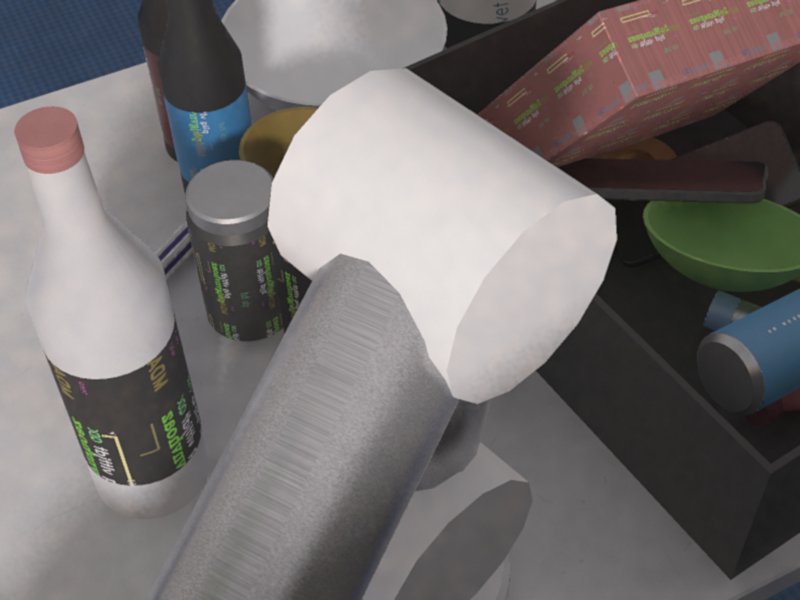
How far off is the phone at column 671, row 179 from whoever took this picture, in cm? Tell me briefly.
86.5 cm or so.
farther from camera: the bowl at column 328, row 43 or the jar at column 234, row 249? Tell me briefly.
The bowl is farther.
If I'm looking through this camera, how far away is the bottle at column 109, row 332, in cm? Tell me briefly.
Depth: 66.5 cm.
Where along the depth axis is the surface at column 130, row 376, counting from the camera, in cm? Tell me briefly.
Its depth is about 69.6 cm.
